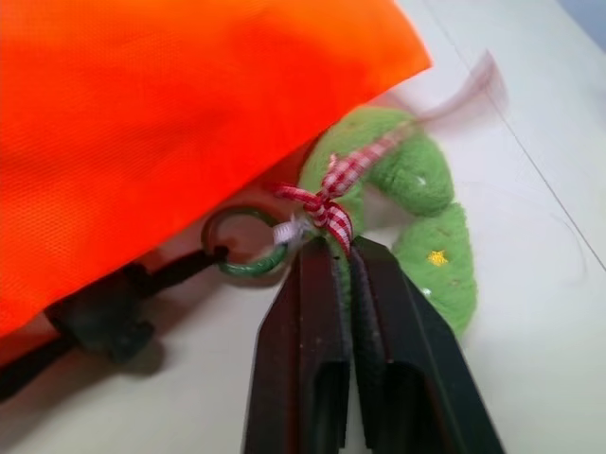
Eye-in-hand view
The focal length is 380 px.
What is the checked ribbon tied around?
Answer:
The ribbon is tied around the soft green object between the gripper's jaws.
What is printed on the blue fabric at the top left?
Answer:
The fabric is orange, and no print is visible.
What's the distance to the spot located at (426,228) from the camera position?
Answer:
approx. 4.2 in
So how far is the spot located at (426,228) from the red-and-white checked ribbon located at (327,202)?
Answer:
approx. 1.3 in
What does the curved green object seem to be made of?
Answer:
It seems to be made of soft, fuzzy fabric, like a plush toy.
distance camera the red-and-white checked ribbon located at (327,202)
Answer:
approx. 3.6 in
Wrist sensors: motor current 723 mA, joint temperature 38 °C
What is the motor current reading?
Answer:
723 mA
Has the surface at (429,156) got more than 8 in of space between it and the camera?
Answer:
no
